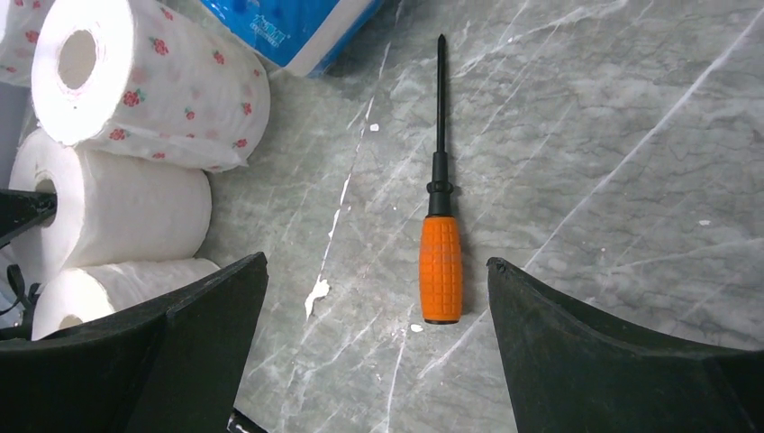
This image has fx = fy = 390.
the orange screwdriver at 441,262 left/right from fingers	3.7 centimetres to the right.
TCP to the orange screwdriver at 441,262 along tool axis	4.6 centimetres.
